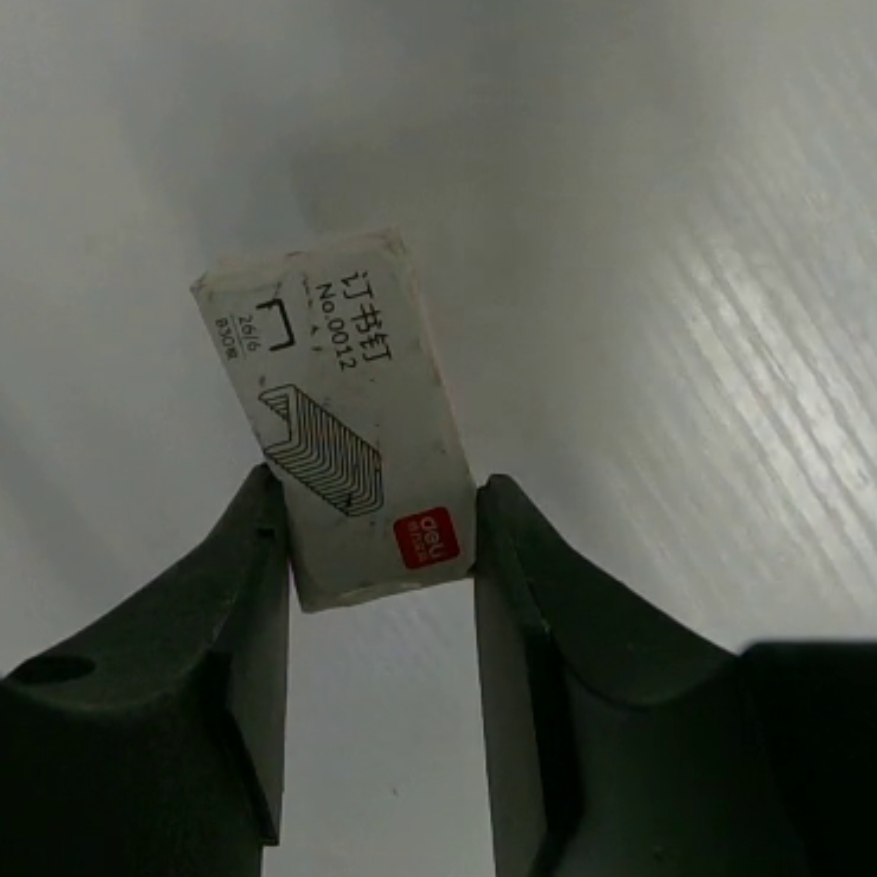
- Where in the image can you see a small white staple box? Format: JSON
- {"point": [337, 411]}
